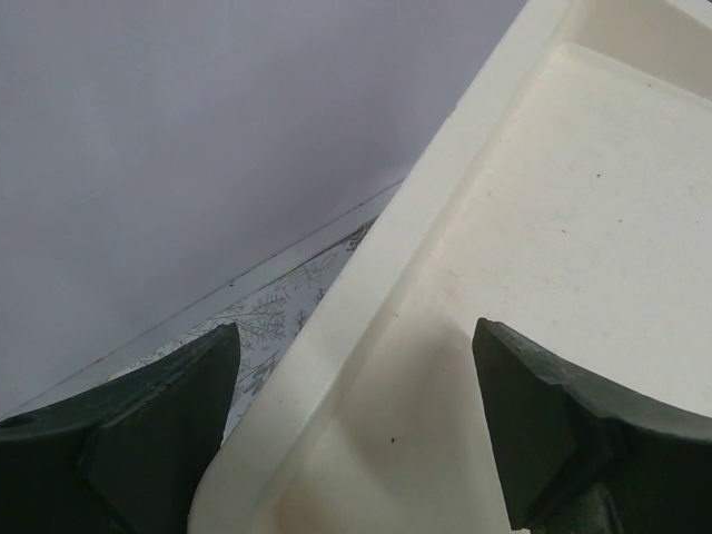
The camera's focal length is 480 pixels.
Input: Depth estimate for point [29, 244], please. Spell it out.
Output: twenty-six centimetres
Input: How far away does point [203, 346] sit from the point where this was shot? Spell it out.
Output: twelve centimetres
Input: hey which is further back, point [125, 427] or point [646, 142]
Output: point [646, 142]
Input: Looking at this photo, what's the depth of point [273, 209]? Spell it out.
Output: thirty-eight centimetres
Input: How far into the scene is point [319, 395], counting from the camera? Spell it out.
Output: twelve centimetres
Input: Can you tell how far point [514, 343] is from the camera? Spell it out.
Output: twelve centimetres
